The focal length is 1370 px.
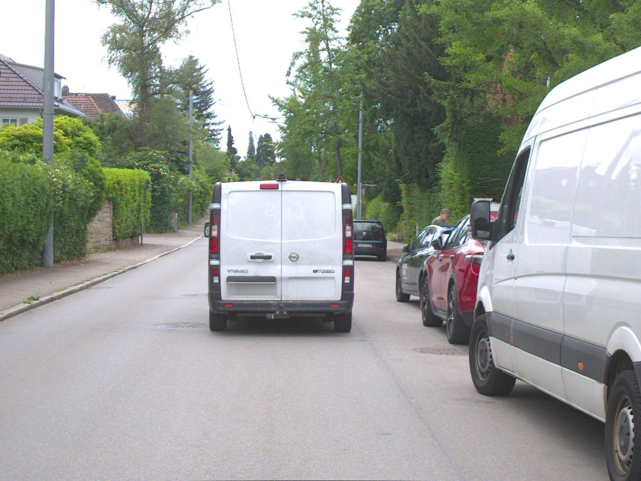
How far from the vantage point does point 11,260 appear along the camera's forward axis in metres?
29.4

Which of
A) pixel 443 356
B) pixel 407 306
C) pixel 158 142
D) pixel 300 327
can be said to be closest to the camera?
pixel 443 356

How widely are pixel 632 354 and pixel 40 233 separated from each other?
25.7 metres

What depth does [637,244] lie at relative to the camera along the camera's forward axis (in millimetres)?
7680

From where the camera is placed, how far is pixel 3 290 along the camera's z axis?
80.5 feet

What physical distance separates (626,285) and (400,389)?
4.49 meters

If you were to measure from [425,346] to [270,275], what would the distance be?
80.9 inches

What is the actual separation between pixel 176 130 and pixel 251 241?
206ft

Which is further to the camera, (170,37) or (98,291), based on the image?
(170,37)

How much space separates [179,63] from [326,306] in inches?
2455

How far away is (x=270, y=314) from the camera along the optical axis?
16.5 meters

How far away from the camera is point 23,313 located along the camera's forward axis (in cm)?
2114

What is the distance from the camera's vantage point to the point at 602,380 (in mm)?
8060

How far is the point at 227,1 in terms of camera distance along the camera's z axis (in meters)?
75.4

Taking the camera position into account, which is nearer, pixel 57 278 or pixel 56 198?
pixel 57 278

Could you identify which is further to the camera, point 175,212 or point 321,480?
point 175,212

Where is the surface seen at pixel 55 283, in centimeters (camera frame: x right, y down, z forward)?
(-543, 87, 2805)

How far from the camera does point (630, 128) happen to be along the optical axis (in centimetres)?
819

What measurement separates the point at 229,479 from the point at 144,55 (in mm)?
68742

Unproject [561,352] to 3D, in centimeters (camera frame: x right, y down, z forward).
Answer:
(160, 74, 912)

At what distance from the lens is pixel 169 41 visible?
77.3m

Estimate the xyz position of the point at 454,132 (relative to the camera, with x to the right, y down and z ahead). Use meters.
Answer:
(4.03, -3.24, 41.48)

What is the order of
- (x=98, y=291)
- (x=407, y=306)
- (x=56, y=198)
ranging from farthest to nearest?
1. (x=56, y=198)
2. (x=98, y=291)
3. (x=407, y=306)
